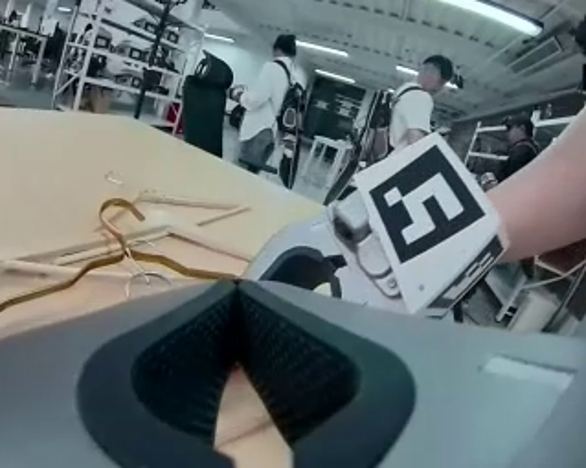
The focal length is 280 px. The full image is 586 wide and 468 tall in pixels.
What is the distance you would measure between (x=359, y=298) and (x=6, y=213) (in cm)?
41.7

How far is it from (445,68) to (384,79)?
3523 millimetres

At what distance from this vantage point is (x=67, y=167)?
422mm

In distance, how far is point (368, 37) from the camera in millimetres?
4029

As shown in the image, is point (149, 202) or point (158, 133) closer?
point (149, 202)

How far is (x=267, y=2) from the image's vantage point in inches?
142.11

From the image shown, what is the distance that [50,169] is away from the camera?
1.272 ft

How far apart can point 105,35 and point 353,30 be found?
3.912 meters

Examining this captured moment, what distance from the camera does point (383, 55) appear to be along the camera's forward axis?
13.865 feet

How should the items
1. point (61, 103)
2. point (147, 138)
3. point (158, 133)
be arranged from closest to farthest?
point (147, 138), point (158, 133), point (61, 103)

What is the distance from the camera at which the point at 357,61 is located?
4339 millimetres

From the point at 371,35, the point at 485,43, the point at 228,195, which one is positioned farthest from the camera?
the point at 371,35

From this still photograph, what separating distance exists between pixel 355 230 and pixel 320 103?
5162 millimetres

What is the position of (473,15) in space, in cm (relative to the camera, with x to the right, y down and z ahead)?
(235.9, -237.7, 249.7)

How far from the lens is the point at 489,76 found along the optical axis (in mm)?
3920

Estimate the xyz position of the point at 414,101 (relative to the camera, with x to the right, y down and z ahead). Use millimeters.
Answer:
(692, -673, 1386)

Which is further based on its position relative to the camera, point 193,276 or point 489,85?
point 489,85

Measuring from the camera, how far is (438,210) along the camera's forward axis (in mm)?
150

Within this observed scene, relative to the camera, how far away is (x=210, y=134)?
1248 millimetres

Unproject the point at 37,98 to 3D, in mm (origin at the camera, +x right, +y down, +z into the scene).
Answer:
(-2960, -1392, 2112)

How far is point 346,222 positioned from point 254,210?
0.480m

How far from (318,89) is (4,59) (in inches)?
215.55
